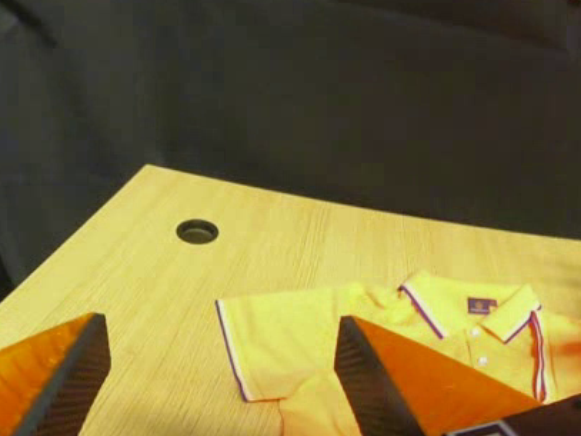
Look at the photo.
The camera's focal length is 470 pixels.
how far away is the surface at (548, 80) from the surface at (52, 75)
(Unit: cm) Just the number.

75.8

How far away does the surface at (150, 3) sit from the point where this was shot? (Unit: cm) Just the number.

58.2

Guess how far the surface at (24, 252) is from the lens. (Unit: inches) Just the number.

30.7

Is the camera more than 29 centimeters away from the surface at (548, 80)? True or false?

true

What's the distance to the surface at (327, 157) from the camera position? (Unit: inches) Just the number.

26.4

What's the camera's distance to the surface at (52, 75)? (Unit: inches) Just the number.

24.9

